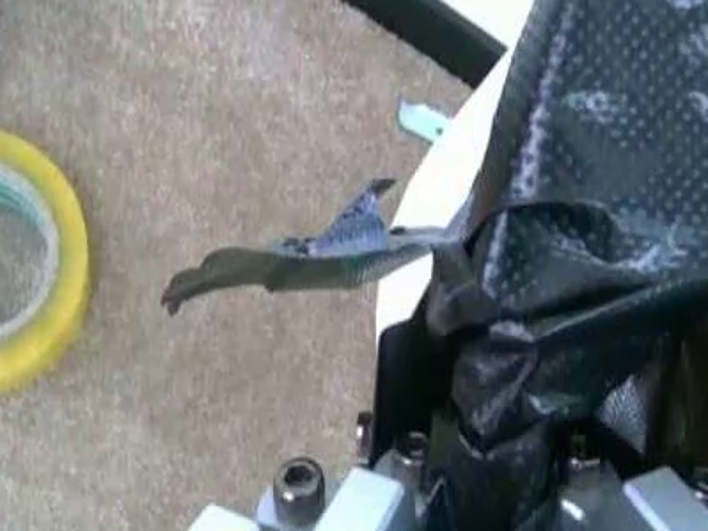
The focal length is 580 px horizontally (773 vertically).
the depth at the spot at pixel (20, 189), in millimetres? 394mm
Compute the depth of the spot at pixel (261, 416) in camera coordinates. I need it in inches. 17.6in
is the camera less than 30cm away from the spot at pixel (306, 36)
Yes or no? no
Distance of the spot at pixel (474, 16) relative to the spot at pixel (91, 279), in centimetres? 35.9cm
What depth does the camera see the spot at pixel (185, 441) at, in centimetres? 42.7cm
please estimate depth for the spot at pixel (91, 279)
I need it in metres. 0.430m
